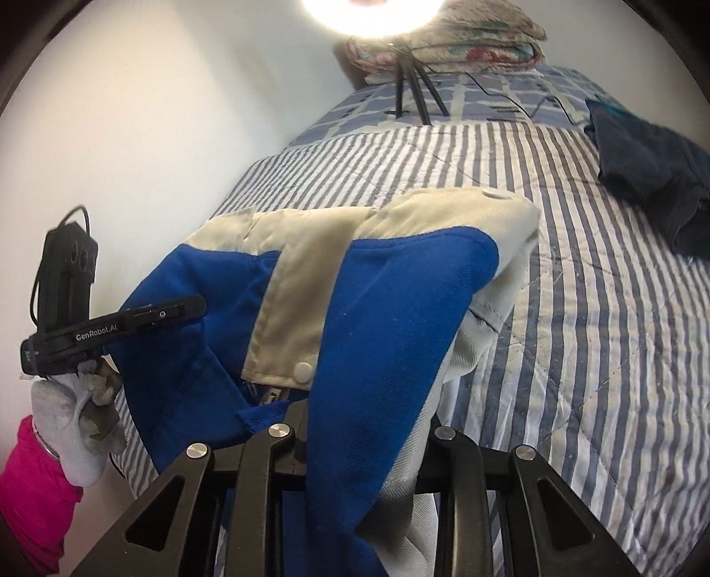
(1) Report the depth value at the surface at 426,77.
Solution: ~393 millimeters
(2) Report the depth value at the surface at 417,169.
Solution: ~356 millimeters
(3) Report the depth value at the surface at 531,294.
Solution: ~199 millimeters
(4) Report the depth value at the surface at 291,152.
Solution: ~563 millimeters
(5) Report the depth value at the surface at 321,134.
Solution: ~616 millimeters
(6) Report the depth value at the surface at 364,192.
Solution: ~362 millimeters
